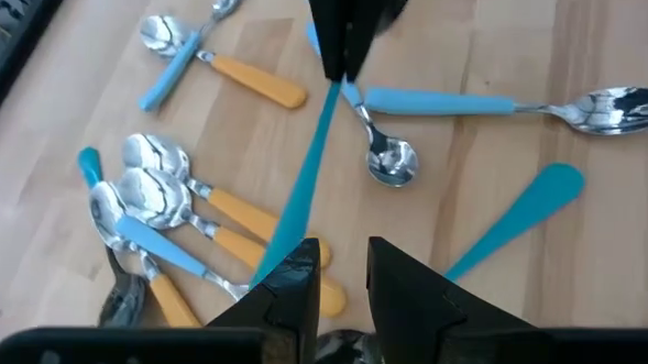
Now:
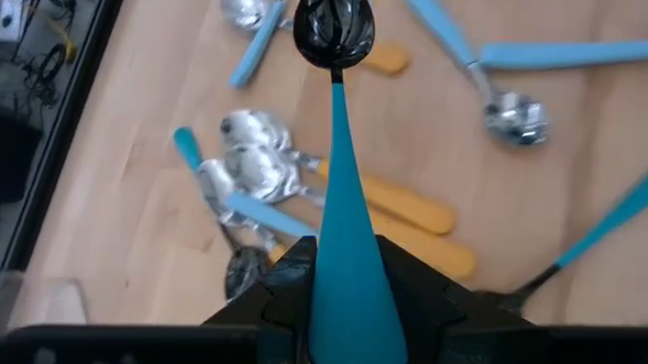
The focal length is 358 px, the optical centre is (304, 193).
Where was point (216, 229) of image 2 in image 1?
[104, 254]
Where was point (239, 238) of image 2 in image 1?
[126, 265]
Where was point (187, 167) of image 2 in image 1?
[87, 188]
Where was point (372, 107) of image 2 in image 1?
[269, 139]
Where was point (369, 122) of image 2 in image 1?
[264, 154]
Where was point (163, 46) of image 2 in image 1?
[85, 65]
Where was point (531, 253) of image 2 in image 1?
hidden
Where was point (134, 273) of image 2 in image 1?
[13, 299]
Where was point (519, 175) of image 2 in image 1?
[392, 214]
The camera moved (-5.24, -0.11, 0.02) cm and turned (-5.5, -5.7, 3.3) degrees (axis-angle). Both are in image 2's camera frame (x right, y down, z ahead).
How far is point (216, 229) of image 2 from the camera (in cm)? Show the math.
In image 1: (104, 254)
Lens distortion: small
Without the rotation = (104, 254) rotated by (5.5, 5.7, -3.3) degrees = (153, 227)
Parallax in x = 153 - 216 = -63 px
Pixels from centre = 153 - 304 = -151 px
Depth = (focal length * move right - pixels from centre * move ahead) / parallax = (358 * (-5.24) - (-151) * 0.02) / (-63) = (-1875.92 - (-3.02)) / (-63) = -1872.9 / (-63) = 29.7 cm
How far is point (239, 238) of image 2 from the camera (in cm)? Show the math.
In image 1: (126, 265)
Lens distortion: small
Without the rotation = (126, 265) rotated by (5.5, 5.7, -3.3) degrees = (174, 236)
Parallax in x = 174 - 239 = -65 px
Pixels from centre = 174 - 304 = -130 px
Depth = (focal length * move right - pixels from centre * move ahead) / parallax = (358 * (-5.24) - (-130) * 0.02) / (-65) = (-1875.92 - (-2.6)) / (-65) = -1873.32 / (-65) = 28.8 cm
